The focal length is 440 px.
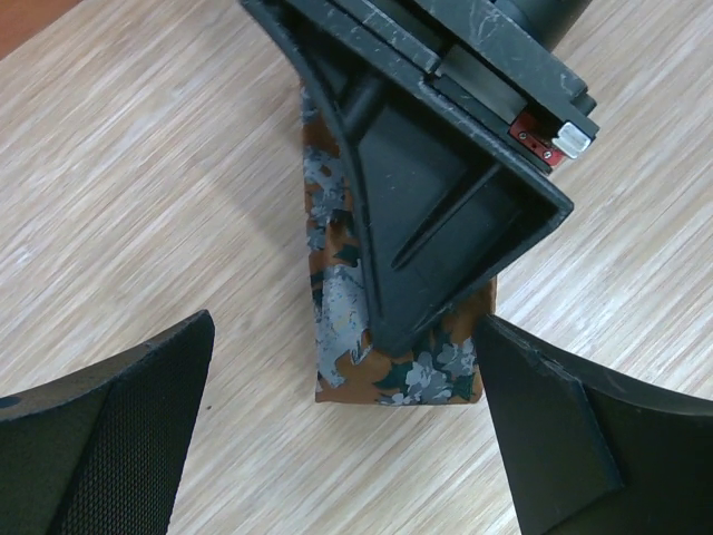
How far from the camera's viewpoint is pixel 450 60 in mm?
111

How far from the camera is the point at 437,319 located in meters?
0.145

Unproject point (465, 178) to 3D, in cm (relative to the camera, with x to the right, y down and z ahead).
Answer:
(3.1, -2.6, 12.5)

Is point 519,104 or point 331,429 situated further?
point 331,429

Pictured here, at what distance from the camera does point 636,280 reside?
20.2cm

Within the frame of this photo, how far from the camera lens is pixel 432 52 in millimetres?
104

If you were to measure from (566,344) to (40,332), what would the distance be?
0.805 feet

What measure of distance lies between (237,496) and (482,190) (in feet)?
0.559

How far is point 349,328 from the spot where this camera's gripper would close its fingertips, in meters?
0.007

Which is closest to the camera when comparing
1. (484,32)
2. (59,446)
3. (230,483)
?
(59,446)

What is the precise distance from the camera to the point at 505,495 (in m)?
0.196

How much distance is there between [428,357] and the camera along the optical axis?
15.8cm

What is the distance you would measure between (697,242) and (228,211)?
0.222 metres

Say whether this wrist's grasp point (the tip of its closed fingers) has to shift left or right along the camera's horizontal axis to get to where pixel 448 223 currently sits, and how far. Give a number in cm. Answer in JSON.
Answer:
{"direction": "right", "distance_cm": 3.0}

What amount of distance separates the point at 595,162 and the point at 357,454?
177 millimetres

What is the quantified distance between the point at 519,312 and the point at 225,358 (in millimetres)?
138

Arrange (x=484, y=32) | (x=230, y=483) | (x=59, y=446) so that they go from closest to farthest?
(x=59, y=446), (x=484, y=32), (x=230, y=483)

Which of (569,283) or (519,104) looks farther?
(569,283)

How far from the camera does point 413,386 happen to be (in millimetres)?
160

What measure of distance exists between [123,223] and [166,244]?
2.4 centimetres

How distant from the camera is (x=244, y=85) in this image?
0.695ft

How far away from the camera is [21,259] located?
206 millimetres

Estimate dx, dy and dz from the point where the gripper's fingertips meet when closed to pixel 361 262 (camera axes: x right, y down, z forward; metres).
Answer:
(0.005, -0.021, -0.010)

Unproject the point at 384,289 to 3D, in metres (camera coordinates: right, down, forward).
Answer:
(0.009, 0.006, 0.141)

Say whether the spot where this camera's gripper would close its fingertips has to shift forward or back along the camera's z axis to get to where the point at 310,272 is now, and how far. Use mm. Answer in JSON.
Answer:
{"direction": "forward", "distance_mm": 54}

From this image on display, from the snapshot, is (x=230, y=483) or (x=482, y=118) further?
(x=230, y=483)

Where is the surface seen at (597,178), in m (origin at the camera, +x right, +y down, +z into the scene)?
(0.114, -0.043, 0.206)
